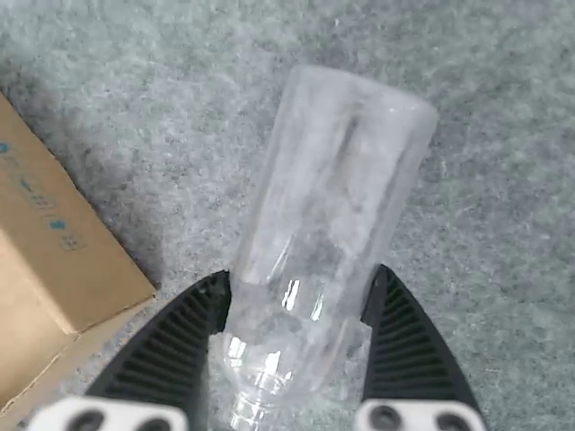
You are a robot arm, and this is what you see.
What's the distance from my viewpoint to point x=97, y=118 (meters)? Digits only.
0.203

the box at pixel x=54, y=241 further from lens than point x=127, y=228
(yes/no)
no

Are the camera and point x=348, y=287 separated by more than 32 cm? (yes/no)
no

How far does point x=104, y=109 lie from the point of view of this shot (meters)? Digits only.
0.202

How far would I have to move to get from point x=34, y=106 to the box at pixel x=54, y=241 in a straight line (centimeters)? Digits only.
8.6

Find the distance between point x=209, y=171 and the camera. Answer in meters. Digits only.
0.191

